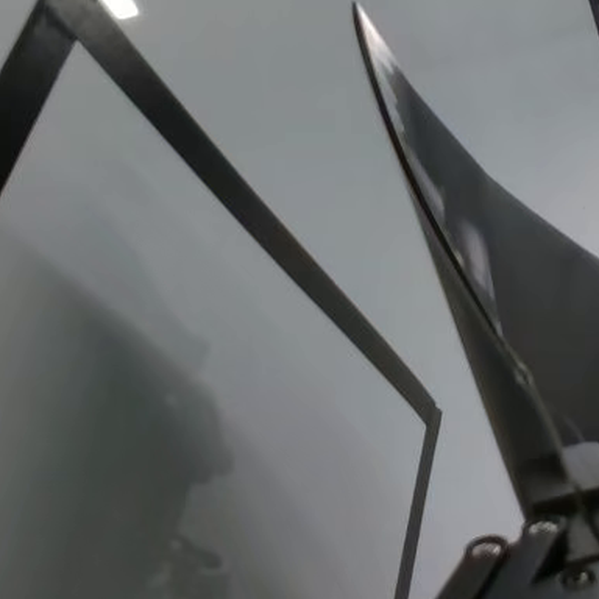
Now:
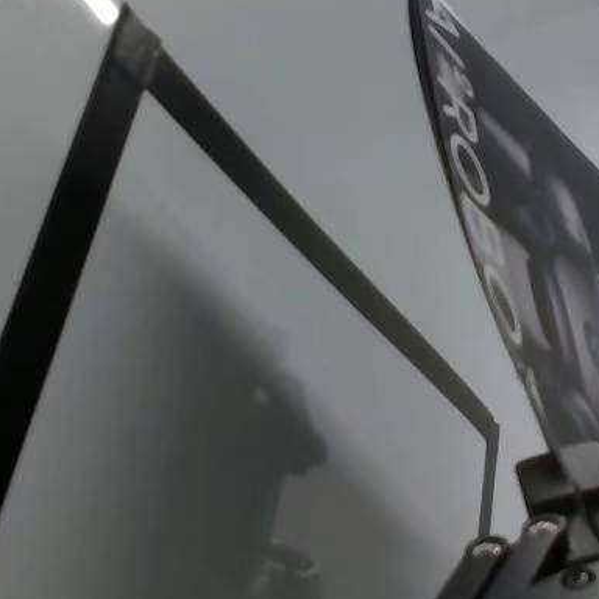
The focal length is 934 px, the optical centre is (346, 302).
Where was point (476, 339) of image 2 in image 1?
[425, 328]
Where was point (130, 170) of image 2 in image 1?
[55, 117]
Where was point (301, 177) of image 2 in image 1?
[243, 146]
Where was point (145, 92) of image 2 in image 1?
[77, 44]
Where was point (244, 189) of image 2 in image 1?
[178, 151]
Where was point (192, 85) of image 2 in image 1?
[129, 42]
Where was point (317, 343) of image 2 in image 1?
[248, 311]
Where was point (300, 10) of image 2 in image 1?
out of view
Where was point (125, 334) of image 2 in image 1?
[37, 276]
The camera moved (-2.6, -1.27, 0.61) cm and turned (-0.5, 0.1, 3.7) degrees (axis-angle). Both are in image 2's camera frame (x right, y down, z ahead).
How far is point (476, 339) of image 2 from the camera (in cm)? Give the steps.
Same point in image 1: (425, 328)
Lens distortion: small
With the camera's turn undone = (425, 328) rotated by (0.5, -0.1, -3.7) degrees = (425, 315)
Parallax in x = 425 − 476 = -51 px
Pixels from centre = 425 − 346 = 79 px
Depth = (focal length × move right − pixels from centre × move ahead) / parallax = (934 × (-2.6) − 79 × 0.61) / (-51) = (-2428.4 − 48.19) / (-51) = -2476.59 / (-51) = 48.6 cm
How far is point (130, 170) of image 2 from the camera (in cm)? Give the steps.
Same point in image 1: (55, 117)
Lens distortion: small
With the camera's turn undone = (55, 117) rotated by (0.5, -0.1, -3.7) degrees = (41, 128)
Parallax in x = 41 − 130 = -89 px
Pixels from centre = 41 − 346 = -305 px
Depth = (focal length × move right − pixels from centre × move ahead) / parallax = (934 × (-2.6) − (-305) × 0.61) / (-89) = (-2428.4 − (-186.05)) / (-89) = -2242.35 / (-89) = 25.2 cm
